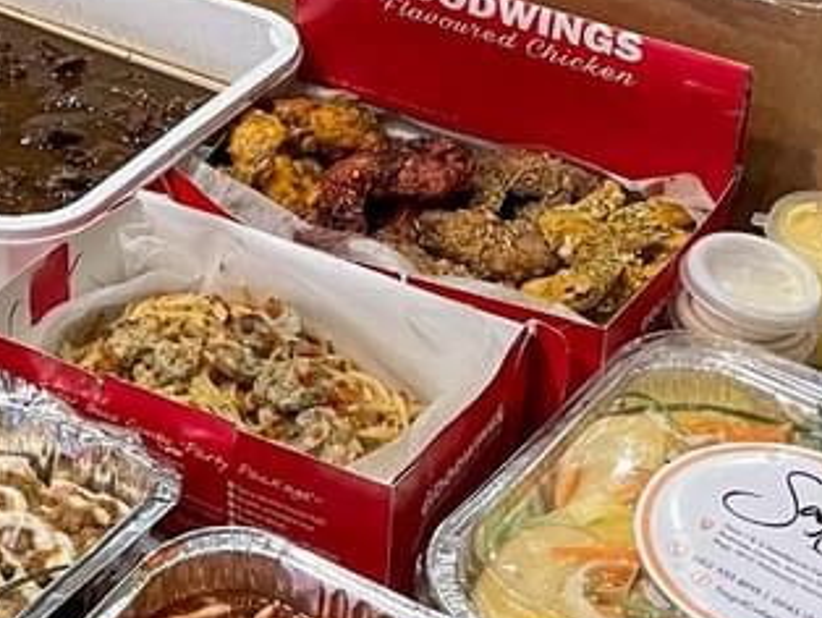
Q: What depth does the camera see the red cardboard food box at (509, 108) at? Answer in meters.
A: 1.432 meters, roughly.
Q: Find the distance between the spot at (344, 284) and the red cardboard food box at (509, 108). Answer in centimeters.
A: About 18.3 centimeters, straight-line.
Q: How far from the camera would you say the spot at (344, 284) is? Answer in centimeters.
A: Somewhere near 129.5 centimeters.
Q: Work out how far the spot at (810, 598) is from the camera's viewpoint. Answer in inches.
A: Depth: 45.5 inches.
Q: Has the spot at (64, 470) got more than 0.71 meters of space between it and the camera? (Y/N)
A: Y
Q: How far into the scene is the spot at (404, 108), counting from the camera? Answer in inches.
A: About 58.0 inches.
